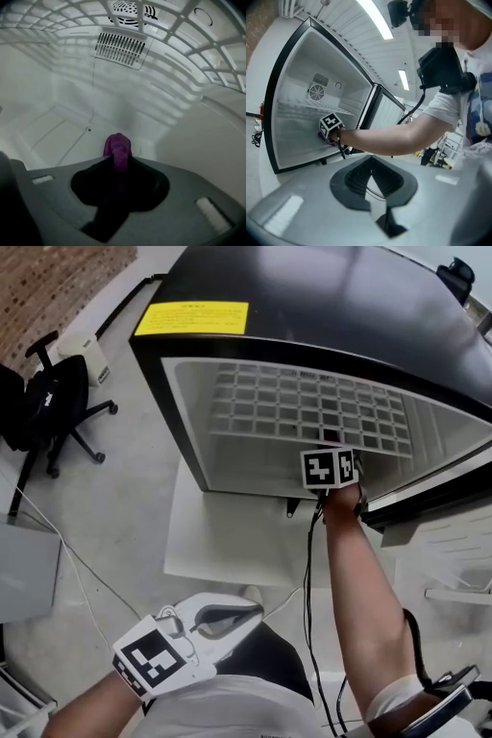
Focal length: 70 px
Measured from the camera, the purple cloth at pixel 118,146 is 4 in away.
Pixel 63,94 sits 6 in from the camera.
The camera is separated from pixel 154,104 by 5 in.
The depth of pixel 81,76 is 5 in.
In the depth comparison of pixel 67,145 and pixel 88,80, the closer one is pixel 67,145.
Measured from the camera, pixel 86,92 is 5 in away.
